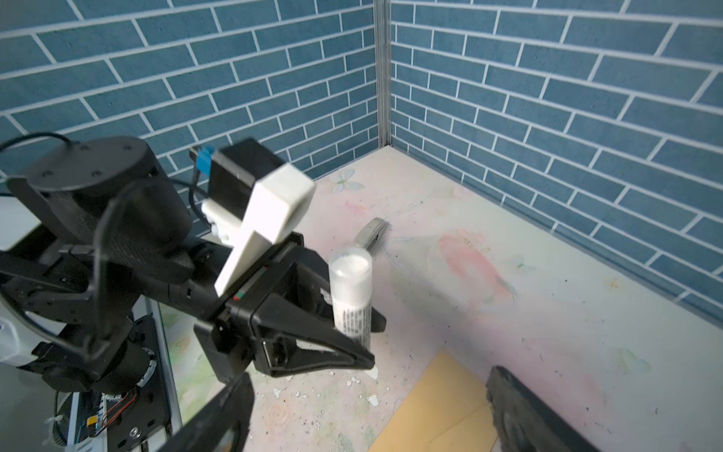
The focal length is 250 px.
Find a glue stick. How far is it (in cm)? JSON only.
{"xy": [350, 262], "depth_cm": 14.7}
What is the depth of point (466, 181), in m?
0.714
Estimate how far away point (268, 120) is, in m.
0.633
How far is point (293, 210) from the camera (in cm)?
13.0
